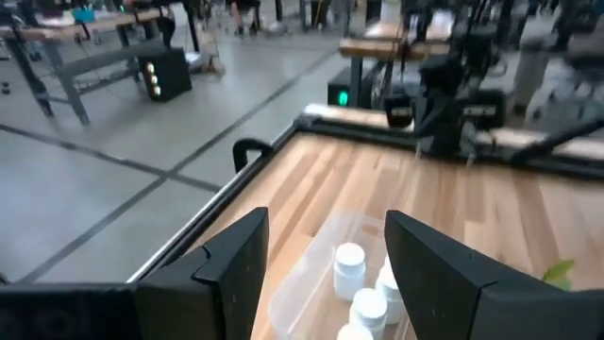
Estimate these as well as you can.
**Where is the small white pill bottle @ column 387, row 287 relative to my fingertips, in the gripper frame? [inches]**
3.3 to the right, 7.3 down and 7.2 forward

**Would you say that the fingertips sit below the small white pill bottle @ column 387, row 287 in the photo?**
no

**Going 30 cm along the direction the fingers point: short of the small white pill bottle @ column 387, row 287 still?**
no

